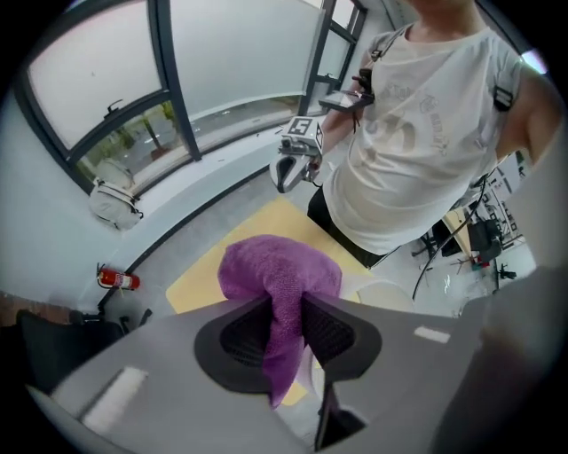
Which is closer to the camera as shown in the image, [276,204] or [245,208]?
[276,204]

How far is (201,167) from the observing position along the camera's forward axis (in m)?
1.079

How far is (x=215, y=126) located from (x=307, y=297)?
1.599 metres

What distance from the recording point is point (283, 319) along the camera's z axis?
87 mm

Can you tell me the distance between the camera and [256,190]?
5.055 feet

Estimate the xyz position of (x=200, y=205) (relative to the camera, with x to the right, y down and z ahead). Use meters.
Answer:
(-0.839, -0.218, 1.222)

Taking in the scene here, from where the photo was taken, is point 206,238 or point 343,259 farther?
point 206,238

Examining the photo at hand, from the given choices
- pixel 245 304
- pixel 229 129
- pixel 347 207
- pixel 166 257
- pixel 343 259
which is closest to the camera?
pixel 245 304

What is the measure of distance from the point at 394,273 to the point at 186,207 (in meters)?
2.269

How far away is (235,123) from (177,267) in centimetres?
159.7

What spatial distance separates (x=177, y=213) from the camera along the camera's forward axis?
1.042 m

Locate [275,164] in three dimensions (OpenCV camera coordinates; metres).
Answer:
(-0.018, -0.149, 0.303)

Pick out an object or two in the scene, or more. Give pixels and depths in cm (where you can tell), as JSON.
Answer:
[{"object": "cloth", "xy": [280, 274], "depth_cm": 9.6}, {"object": "lampshade", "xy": [390, 293]}]

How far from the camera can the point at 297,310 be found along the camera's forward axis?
0.091m

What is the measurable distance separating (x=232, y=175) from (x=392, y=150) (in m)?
1.368

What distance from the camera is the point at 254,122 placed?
1.381 m

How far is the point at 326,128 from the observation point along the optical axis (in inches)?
14.30

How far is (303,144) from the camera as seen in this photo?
0.281m
